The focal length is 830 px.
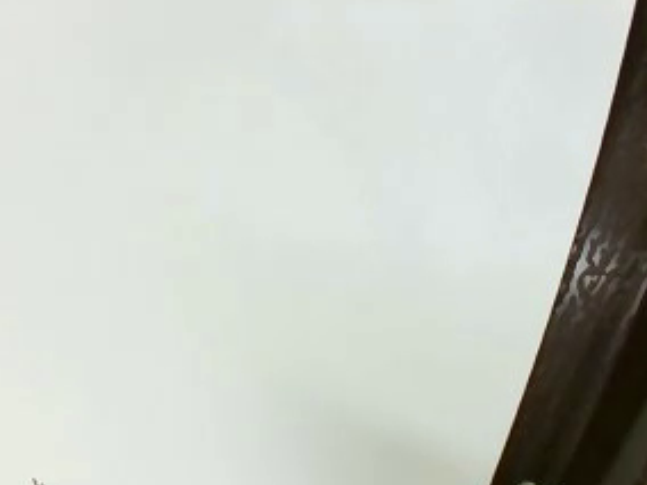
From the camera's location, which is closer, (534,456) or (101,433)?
(534,456)

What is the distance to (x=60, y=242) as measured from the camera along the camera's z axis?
24.4 cm

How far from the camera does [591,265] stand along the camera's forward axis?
177mm

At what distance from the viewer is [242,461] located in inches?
8.61

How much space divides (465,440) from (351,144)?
0.08 metres

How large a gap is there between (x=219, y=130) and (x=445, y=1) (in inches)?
2.72

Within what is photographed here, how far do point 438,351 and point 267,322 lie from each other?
47mm

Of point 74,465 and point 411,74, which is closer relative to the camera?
point 411,74

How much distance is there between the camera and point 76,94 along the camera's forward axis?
239mm

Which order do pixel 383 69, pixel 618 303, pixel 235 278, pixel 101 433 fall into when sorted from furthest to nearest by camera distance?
pixel 101 433 > pixel 235 278 > pixel 383 69 > pixel 618 303

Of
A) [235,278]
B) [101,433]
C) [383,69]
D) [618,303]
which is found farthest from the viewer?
[101,433]

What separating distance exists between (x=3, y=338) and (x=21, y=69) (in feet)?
0.29

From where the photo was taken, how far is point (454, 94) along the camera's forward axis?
18.8cm

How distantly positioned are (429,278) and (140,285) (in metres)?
0.09

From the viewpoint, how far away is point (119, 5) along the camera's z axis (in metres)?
0.23

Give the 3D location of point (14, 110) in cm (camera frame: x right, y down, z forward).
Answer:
(-9.9, -4.3, 25.1)

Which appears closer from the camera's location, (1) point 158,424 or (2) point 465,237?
(2) point 465,237

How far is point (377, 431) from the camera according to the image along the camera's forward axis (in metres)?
0.20

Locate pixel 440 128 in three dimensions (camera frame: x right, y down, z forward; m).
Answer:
(0.028, -0.027, 0.190)

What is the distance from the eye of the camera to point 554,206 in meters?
0.18

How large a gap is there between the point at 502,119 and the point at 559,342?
5.2 centimetres

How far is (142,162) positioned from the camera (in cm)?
22.9

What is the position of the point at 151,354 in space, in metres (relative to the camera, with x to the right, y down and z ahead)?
(-0.049, 0.032, 0.231)
